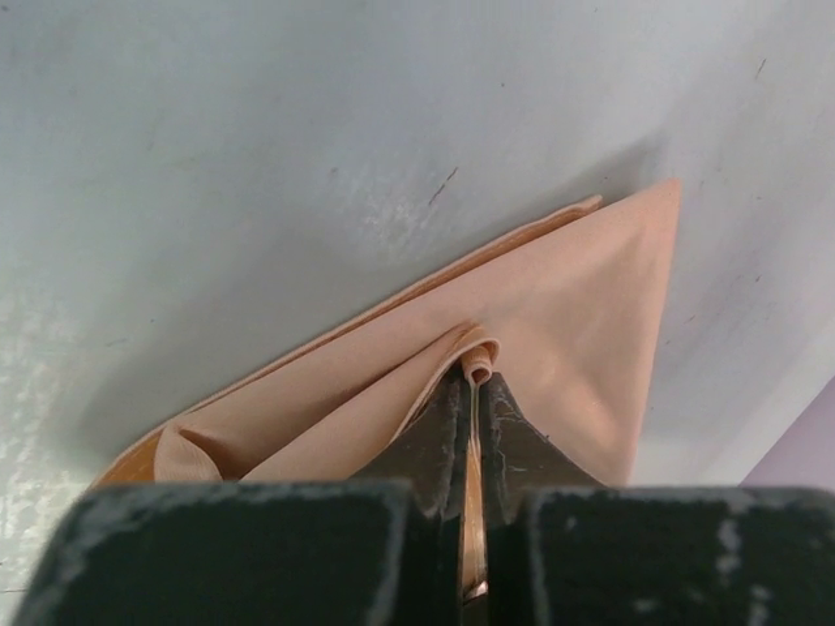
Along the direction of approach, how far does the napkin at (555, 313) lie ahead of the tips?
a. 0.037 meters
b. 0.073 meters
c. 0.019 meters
c. 0.019 meters
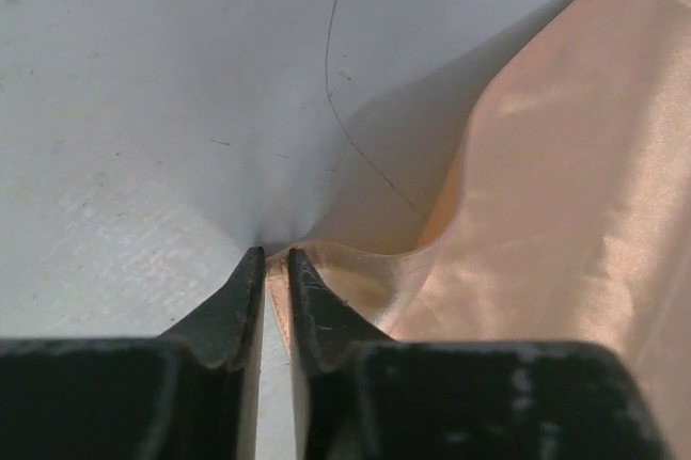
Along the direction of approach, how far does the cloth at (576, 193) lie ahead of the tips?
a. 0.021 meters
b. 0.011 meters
a. 0.021 meters
